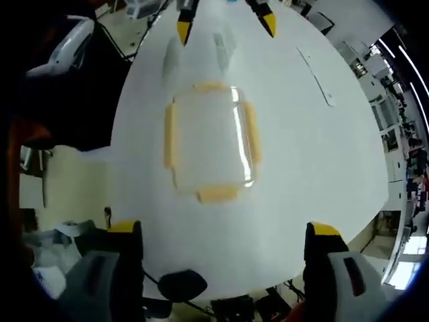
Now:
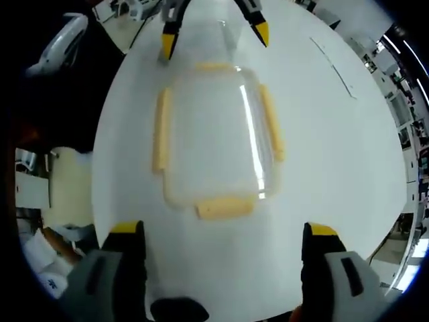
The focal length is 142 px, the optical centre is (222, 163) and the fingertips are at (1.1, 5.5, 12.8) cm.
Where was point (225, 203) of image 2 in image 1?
[218, 190]
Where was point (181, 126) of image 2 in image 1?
[186, 134]
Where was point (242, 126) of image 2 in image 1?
[232, 134]
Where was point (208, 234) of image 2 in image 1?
[206, 213]
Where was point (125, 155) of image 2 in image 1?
[140, 153]
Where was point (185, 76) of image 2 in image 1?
[186, 94]
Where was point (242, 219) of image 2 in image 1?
[231, 203]
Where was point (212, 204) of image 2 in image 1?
[209, 192]
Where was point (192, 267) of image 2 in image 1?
[195, 240]
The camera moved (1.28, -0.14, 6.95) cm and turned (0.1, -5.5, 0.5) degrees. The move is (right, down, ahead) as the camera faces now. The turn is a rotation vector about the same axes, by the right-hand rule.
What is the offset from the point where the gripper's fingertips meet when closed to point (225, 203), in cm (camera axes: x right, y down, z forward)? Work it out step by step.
In image 1: (218, 190)
Lens distortion: small
Corrected for the turn = (218, 190) rotated by (-0.1, 5.5, -0.5) degrees = (232, 190)
Shift in y = 190 - 203 = -13 px
Pixels from centre = 190 - 163 = 27 px
Depth = (focal length * move down - pixels from centre * move ahead) / shift = (142 * (-0.14) - 27 * 6.95) / (-13) = (-19.88 - 187.65) / (-13) = -207.53 / (-13) = 16.0 cm
Right of the camera ~ 0.4 cm
Down from the camera ~ 4.7 cm
From the fingertips = (right, down, depth) - fingertips = (0.4, 4.7, 16.0) - (1.1, 5.5, 12.8) = (-0.7, -0.8, 3.2) cm
Between the fingers? no
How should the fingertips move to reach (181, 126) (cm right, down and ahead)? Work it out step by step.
In image 1: (186, 134)
Lens distortion: small
Corrected for the turn = (186, 134) rotated by (-0.1, 5.5, -0.5) degrees = (200, 135)
Shift in x = 200 - 181 = 19 px
Pixels from centre = 200 - 222 = -22 px
Depth = (focal length * move right - pixels from centre * move ahead) / shift = (142 * 1.28 - (-22) * 6.95) / 19 = (181.76 - (-152.9)) / 19 = 334.66 / 19 = 17.6 cm
Right of the camera ~ -5.3 cm
Down from the camera ~ -4.8 cm
From the fingertips = (right, down, depth) - fingertips = (-5.3, -4.8, 17.6) - (1.1, 5.5, 12.8) = (-6.4, -10.3, 4.8) cm
Between the fingers? no
